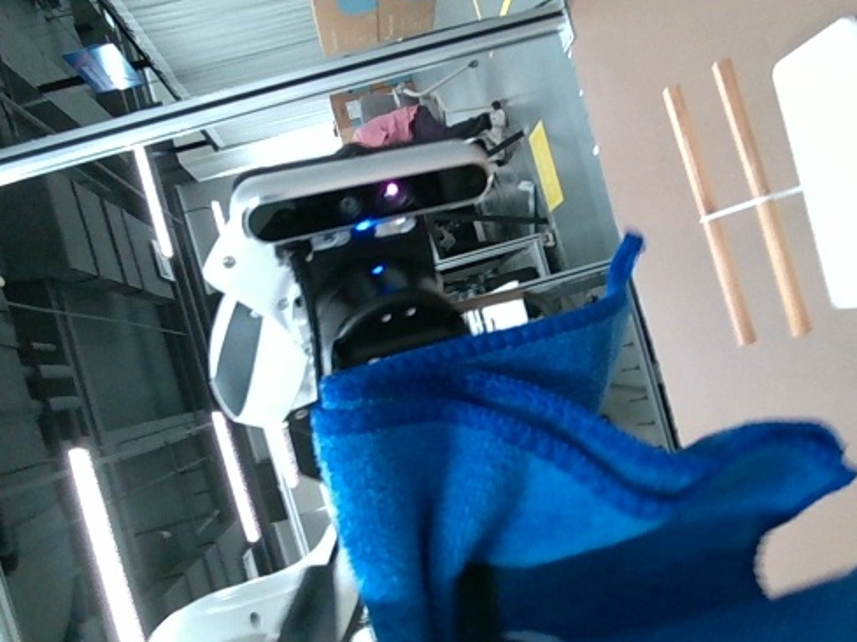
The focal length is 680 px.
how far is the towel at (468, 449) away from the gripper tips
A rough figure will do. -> 0.05 metres
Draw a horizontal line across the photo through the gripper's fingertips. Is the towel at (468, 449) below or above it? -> above
